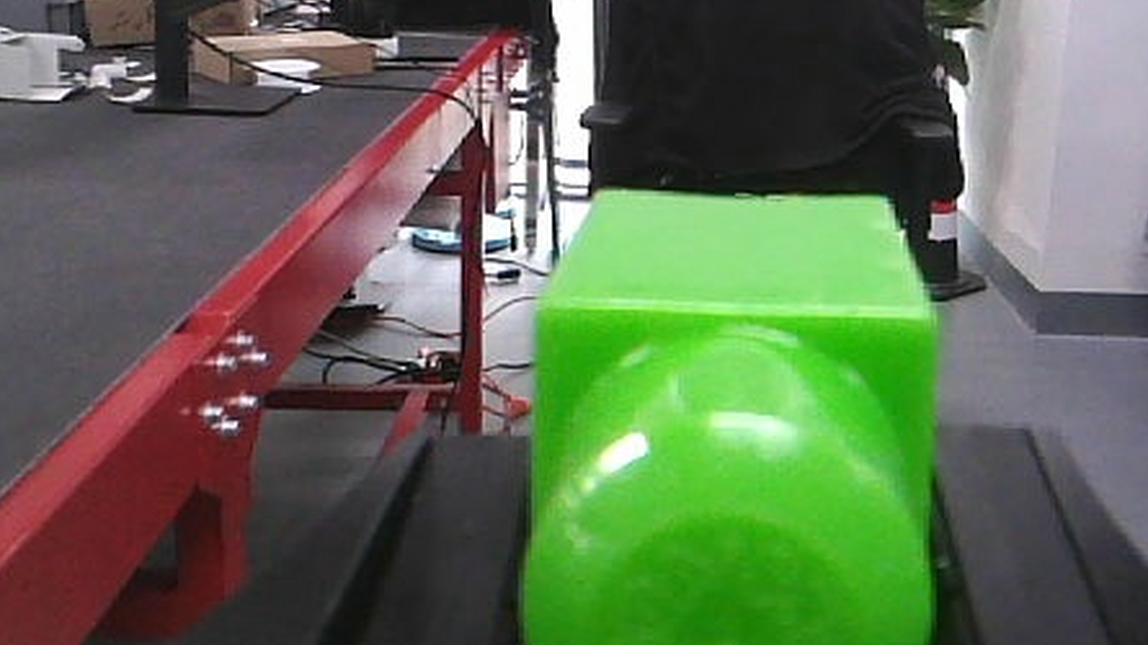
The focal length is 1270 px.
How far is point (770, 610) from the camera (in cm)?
8.3
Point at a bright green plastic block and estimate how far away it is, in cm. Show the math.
Location: (726, 571)
Opposite edges: (531, 508), (928, 516)
Size in pixels = sqrt((928 - 531)**2 + (516 - 508)**2) = 397 px
Physical size ~ 2.7 cm
Depth = focal length * physical size / size in pixels = 1270 * 2.7 / 397 = 8.6 cm
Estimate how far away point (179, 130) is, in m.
1.62
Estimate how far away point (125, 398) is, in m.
0.76
